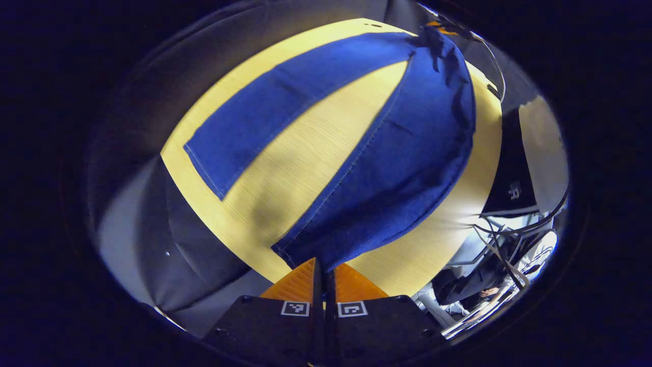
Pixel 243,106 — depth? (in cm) 25 cm
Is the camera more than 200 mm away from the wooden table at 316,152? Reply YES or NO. YES
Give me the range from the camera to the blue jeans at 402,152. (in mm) 223 mm
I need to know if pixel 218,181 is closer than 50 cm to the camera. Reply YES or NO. YES
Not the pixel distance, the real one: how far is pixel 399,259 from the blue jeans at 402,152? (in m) 0.20 m
